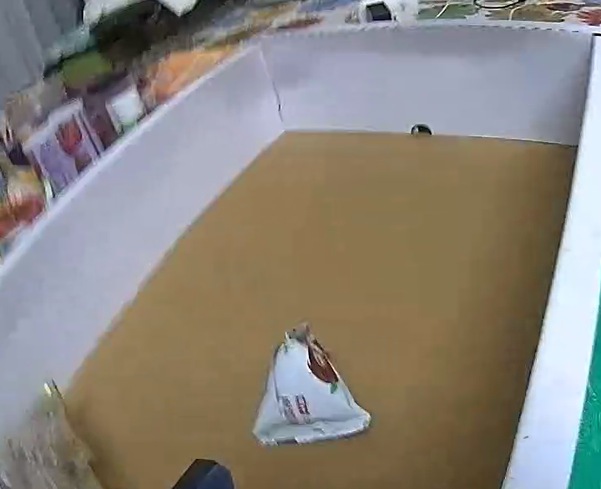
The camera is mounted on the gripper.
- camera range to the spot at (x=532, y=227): 30.5 centimetres
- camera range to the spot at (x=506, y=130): 37.2 centimetres
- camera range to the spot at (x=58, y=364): 29.2 centimetres
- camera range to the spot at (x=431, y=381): 24.2 centimetres
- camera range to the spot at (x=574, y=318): 14.1 centimetres
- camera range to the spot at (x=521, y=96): 34.7 centimetres
